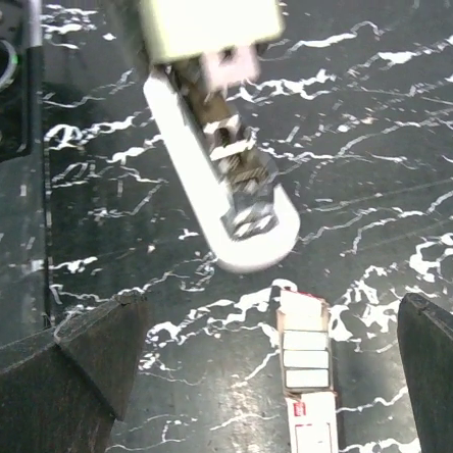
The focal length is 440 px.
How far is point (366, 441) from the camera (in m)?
0.323
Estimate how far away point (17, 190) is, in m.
0.424
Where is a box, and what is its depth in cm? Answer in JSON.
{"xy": [302, 313], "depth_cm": 34.6}
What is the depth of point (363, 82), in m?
0.396
